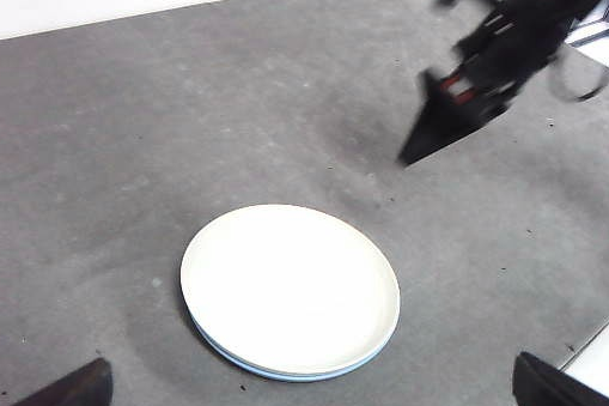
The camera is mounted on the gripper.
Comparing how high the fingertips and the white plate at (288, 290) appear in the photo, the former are lower.
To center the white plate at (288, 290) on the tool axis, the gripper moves 1.0 in left and 6.1 in down.
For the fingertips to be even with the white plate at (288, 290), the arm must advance 14.3 in.
